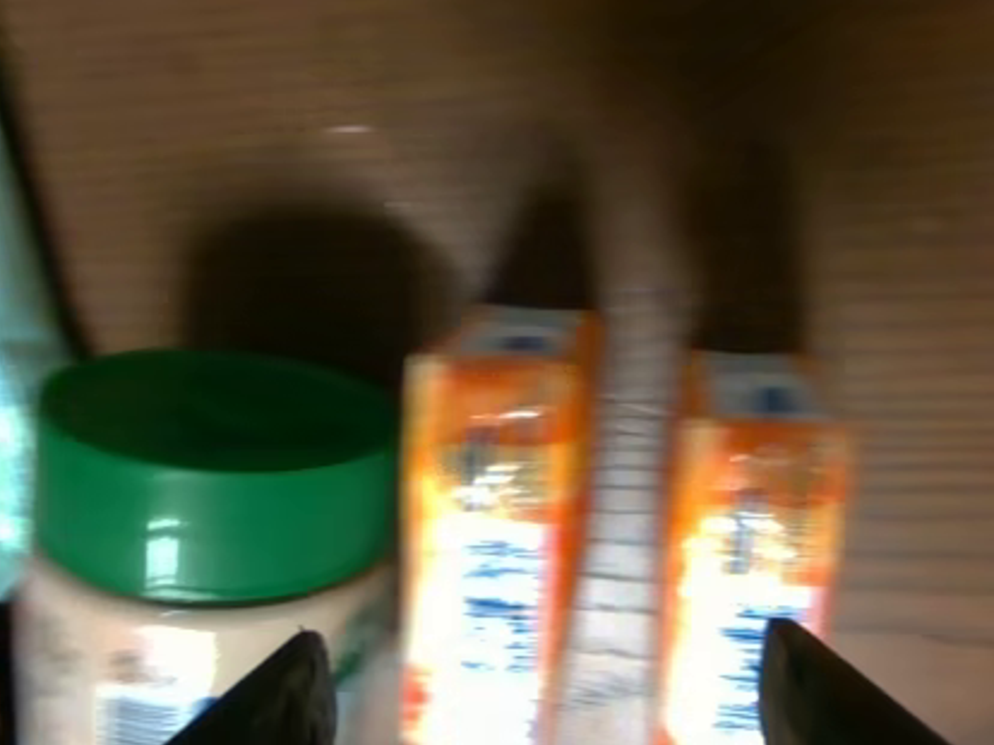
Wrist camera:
In this wrist-camera shot, is the orange box at [759, 448] to the right or the left of the barcode label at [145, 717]?
[A] left [B] right
B
Please indicate whether the green-lidded jar is to the left or right of the robot's gripper in the image.
[A] right [B] left
B
Approaching the green-lidded jar: gripper up or down in frame?
[A] down [B] up
B
Taking the barcode label as the starting point, is the green-lidded jar up or down in the frame?
[A] up [B] down
A
